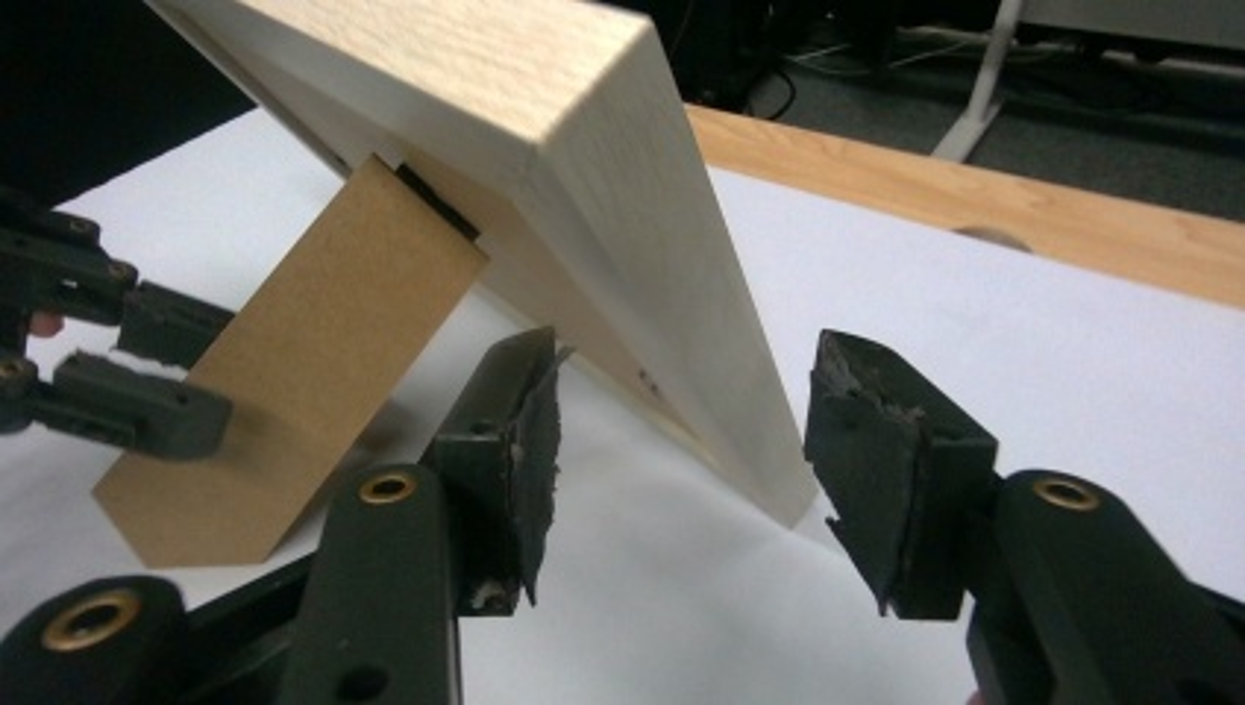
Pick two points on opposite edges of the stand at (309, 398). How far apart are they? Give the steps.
Physical size ≈ 5.2 cm
Edge pixels: (224, 329), (358, 439)
Size in pixels = √((358 - 224)² + (439 - 329)²) = 173 px
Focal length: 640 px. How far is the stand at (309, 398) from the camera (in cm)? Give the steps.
Depth = focal length · physical size / size in pixels = 640 · 5.2 / 173 = 19.2 cm
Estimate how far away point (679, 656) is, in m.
0.20
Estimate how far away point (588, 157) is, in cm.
7.6
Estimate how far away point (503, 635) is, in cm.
21.5
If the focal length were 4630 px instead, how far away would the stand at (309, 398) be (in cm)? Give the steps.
Depth = focal length · physical size / size in pixels = 4630 · 5.2 / 173 = 139.2 cm
